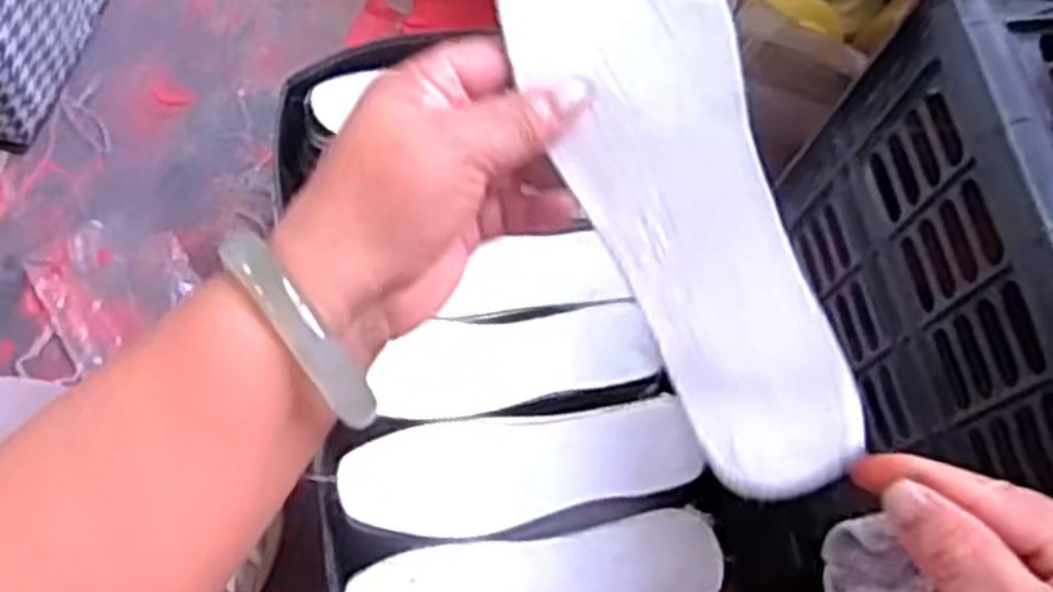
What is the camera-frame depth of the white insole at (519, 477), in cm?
63.5
